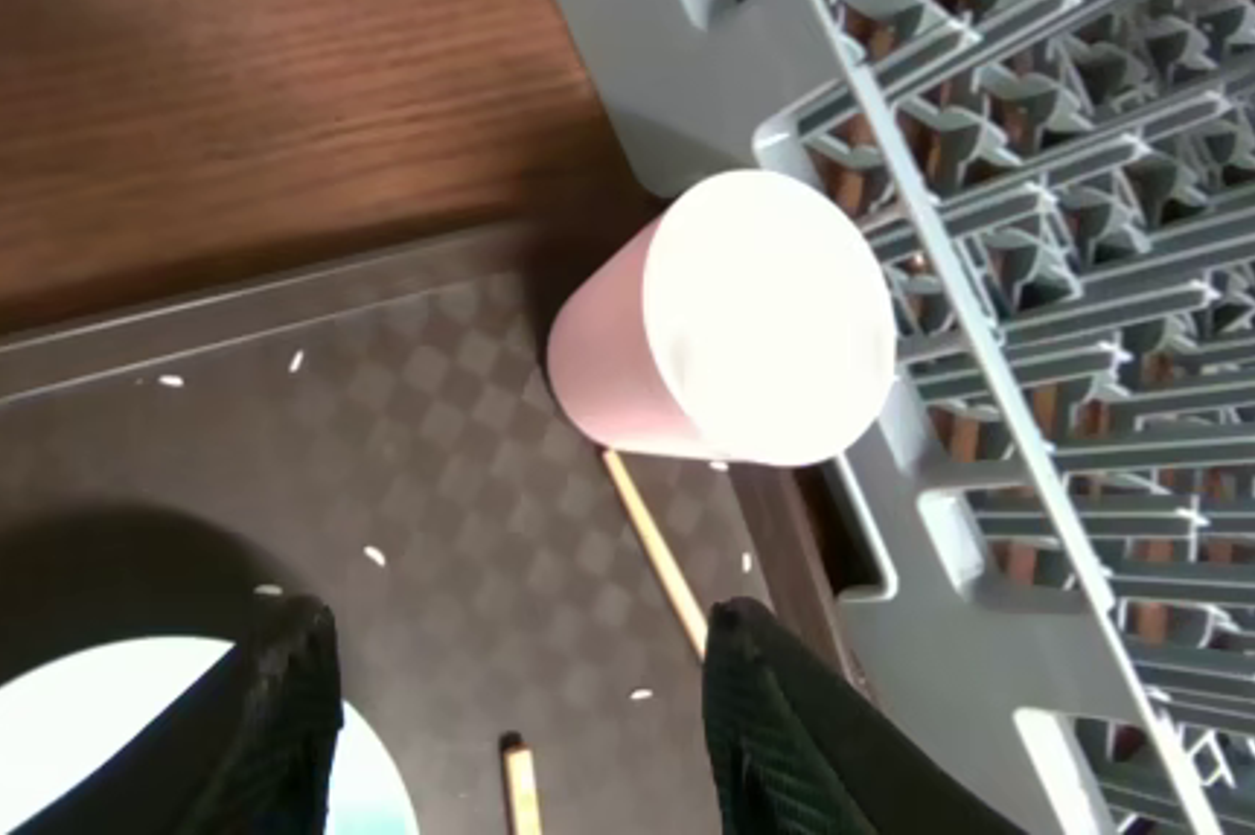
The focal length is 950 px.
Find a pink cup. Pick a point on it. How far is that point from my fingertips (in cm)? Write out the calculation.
Where the fingertips would meet: at (518, 647), depth ≈ 9.5 cm
Pink cup: at (726, 336), depth ≈ 23.6 cm
Forward = object depth - fingertip depth = 23.6 - 9.5 = 14.1 cm
Right of the fingertips ≈ 5.0 cm
Down from the fingertips ≈ -2.8 cm
Distance = √(forward² + right² + down²) = √(14.1² + 5.0² + (-2.8)²) = 15.2 cm
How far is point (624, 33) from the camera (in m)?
0.312
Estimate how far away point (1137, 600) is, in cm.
35.8
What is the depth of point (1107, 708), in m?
0.250
